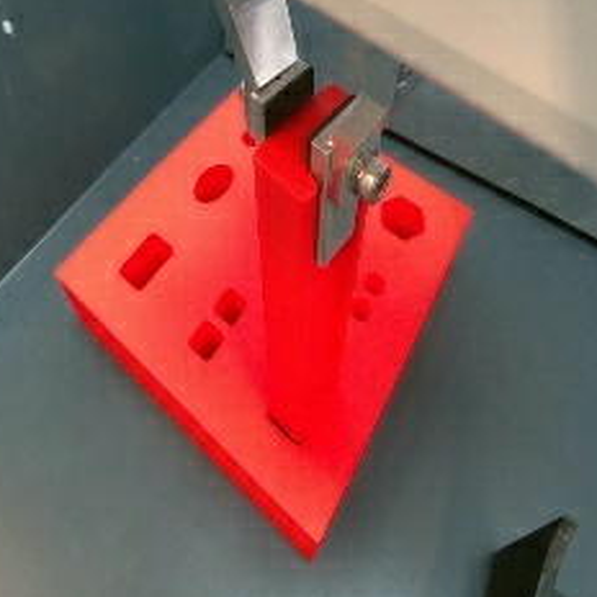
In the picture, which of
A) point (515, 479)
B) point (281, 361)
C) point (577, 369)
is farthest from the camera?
point (577, 369)

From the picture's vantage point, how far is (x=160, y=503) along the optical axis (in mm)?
264

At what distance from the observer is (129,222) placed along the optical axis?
302 millimetres

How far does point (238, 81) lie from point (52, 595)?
40.9cm

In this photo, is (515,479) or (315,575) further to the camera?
(515,479)

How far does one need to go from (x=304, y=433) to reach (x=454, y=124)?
11.74 inches

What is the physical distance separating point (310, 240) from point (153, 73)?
359 mm

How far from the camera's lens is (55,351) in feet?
1.010

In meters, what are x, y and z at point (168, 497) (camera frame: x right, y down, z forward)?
(-0.088, 0.101, 0.266)

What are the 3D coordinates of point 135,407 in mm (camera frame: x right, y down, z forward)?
(-121, 61, 292)

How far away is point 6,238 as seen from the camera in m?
0.329

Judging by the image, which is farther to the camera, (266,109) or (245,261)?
(245,261)

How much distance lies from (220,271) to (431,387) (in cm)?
17.3

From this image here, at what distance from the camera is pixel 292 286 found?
0.151 metres

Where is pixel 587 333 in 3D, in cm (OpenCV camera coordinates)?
(24.1, 2.2, 34.1)

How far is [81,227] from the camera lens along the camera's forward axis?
0.363 meters

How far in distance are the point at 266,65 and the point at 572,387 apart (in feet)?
1.034

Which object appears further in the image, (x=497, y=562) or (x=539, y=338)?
(x=539, y=338)

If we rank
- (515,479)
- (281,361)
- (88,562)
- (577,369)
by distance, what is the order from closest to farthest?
1. (281,361)
2. (88,562)
3. (515,479)
4. (577,369)

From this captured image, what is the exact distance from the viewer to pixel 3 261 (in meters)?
0.332

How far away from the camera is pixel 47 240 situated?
13.98 inches

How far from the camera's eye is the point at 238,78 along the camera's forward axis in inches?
18.54

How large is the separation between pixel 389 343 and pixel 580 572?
0.162 meters
